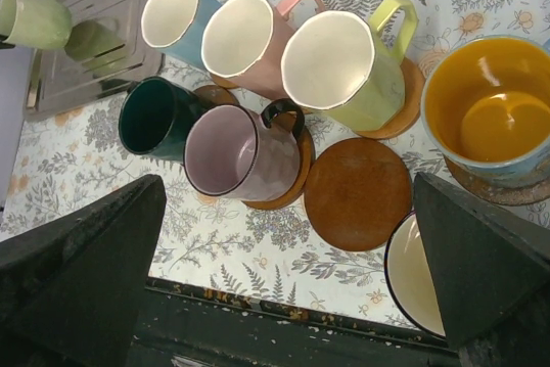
[INFO] the blue cup at pixel (182, 4) / the pink mug at pixel (239, 131) distance: 0.148 m
[INFO] width (the pink mug at pixel (239, 131)): 0.113 m
[INFO] the light green mug at pixel (35, 19) z distance from camera: 0.707 m
